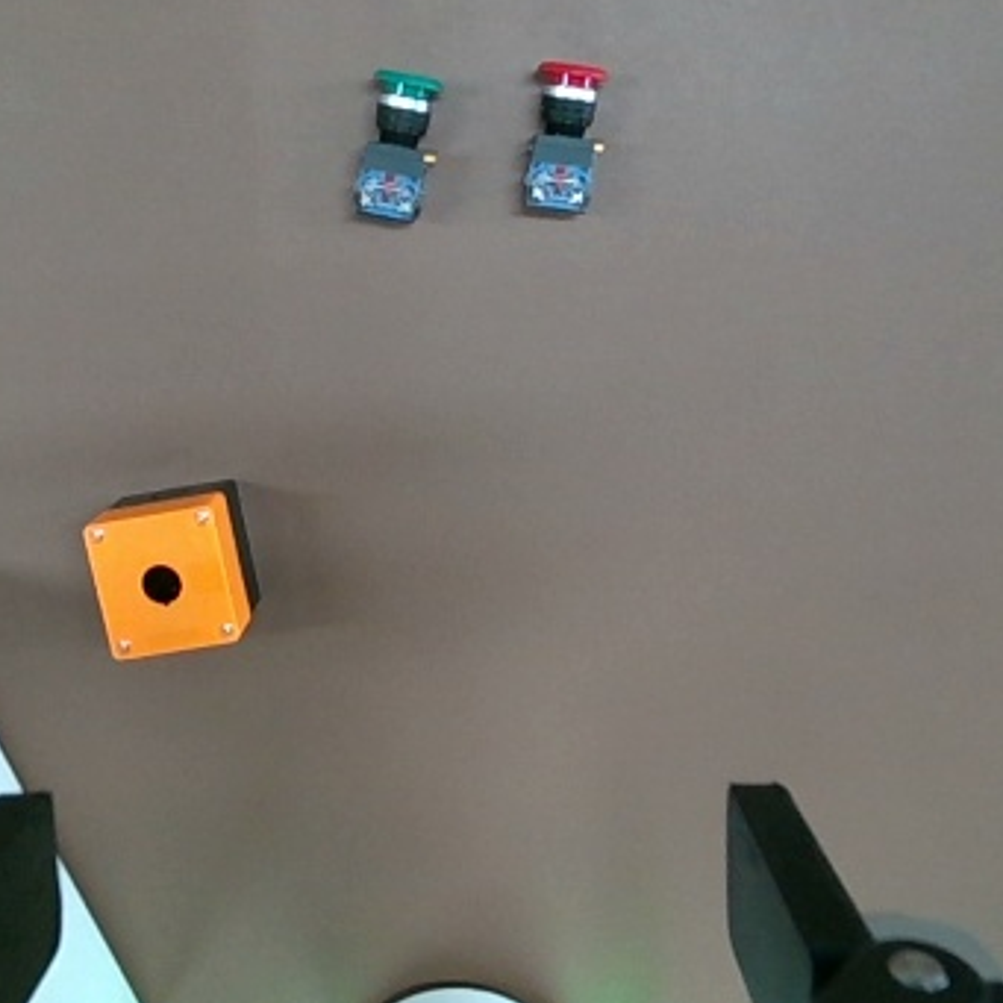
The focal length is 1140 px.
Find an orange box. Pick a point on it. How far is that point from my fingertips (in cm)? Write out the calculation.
Where the fingertips would meet: at (393, 807), depth ~ 16.4 cm
Orange box: at (172, 557), depth ~ 61.2 cm
Ahead = object depth - fingertip depth = 61.2 - 16.4 = 44.8 cm
Right of the fingertips ~ -14.9 cm
Down from the fingertips ~ 2.9 cm
Total distance = sqrt(ahead**2 + right**2 + down**2) = sqrt(44.8**2 + (-14.9)**2 + 2.9**2) = 47.3 cm
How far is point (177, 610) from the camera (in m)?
0.617
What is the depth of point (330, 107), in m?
0.635
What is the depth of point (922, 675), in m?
0.685
